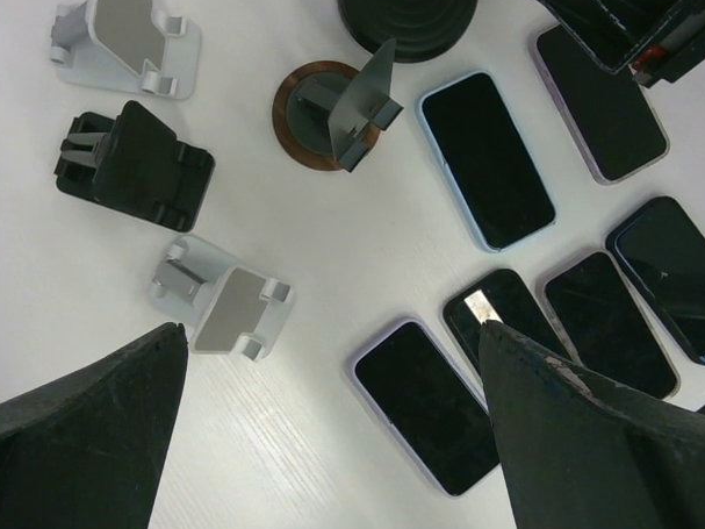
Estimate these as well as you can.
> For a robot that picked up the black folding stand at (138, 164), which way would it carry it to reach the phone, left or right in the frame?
Right
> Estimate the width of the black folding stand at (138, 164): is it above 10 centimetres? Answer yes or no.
No
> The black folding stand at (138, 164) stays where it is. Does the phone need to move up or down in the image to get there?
Up
